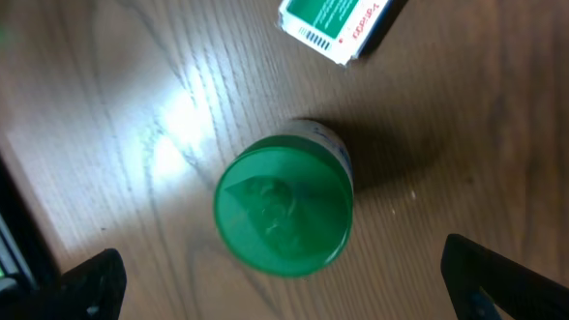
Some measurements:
(1) What is the distance between the camera and the wooden table near (83, 106)? Report lengths in centimeters.
Solution: 24.9 cm
(2) Along the viewing direction, how far away is the green lid near (283, 205)? Report lengths in centimeters.
Solution: 14.0 cm
(3) Camera distance of pixel (443, 82)? Report lengths in centimeters.
Solution: 19.2 cm
